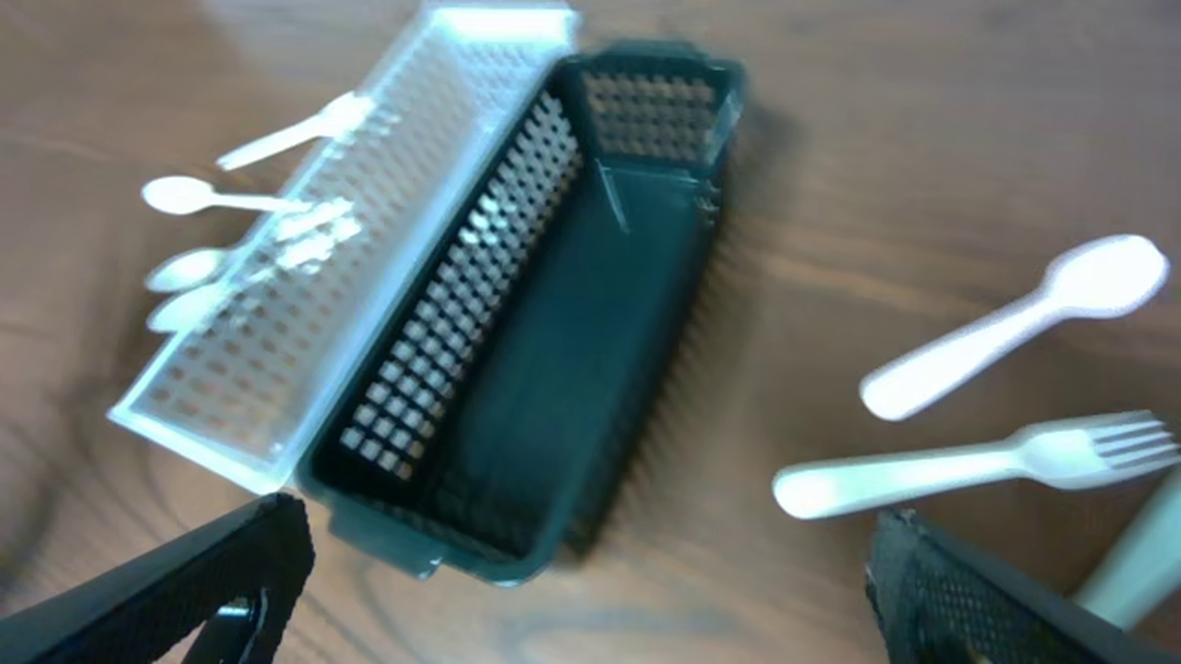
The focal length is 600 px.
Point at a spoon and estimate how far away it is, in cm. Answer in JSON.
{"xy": [178, 194], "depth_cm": 53.4}
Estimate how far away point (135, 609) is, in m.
0.063
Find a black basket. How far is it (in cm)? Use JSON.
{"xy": [462, 463], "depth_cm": 33.5}
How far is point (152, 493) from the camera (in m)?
0.381
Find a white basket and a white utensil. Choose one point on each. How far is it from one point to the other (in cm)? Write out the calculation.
White basket: pixel (231, 395), depth ≈ 35.5 cm
White utensil: pixel (1104, 277), depth ≈ 30.0 cm
Gap across the image ≈ 47.8 cm
Depth gap = 35.5 - 30.0 = 5.5 cm
Straight-line distance = √(gap across the image² + depth gap²) = √(47.8² + 5.5²) = 48.1 cm
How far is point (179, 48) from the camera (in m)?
0.719
